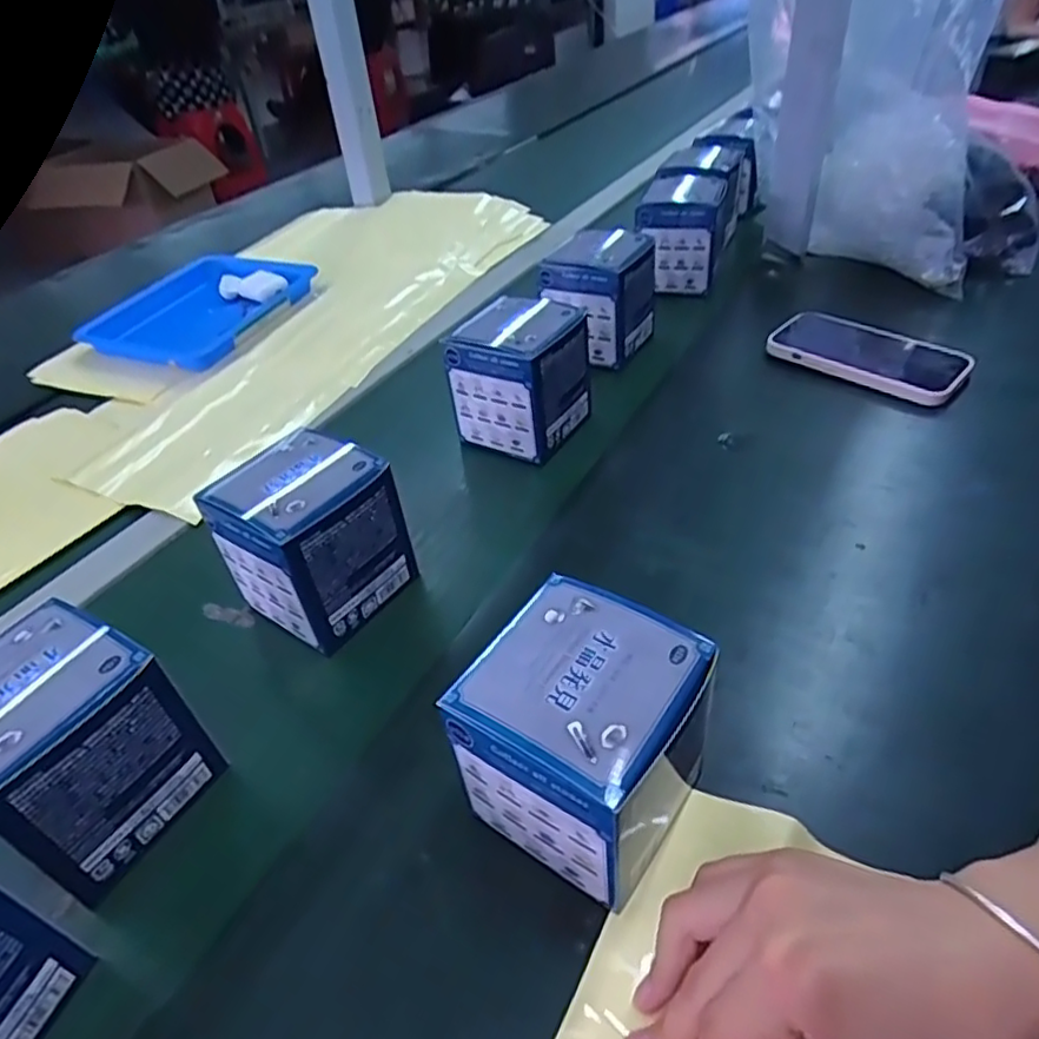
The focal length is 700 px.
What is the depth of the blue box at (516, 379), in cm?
54.1
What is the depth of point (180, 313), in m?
0.755
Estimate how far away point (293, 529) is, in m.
0.383
